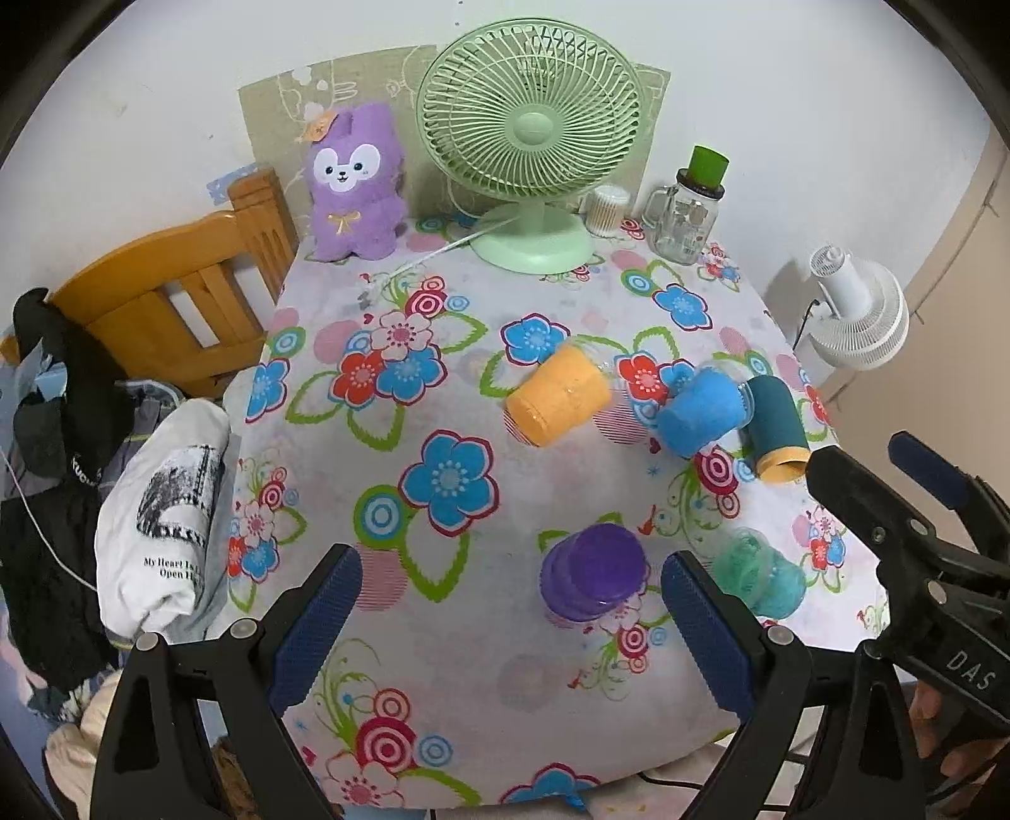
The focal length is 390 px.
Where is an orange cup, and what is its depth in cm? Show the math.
Location: (566, 388)
Opposite edges: (534, 372), (581, 423)
Apparent size = √((581 - 534)² + (423 - 372)²) = 69 px
Actual size ≈ 5.9 cm
Depth = focal length · actual size / apparent size = 390 · 5.9 / 69 = 33.3 cm
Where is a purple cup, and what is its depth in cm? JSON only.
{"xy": [598, 568], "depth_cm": 22.6}
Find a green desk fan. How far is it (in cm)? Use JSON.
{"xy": [528, 109], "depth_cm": 24.4}
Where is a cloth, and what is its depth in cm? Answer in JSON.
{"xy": [454, 693], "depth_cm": 25.1}
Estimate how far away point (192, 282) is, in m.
0.461
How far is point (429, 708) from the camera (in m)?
0.243
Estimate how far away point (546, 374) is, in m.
0.322
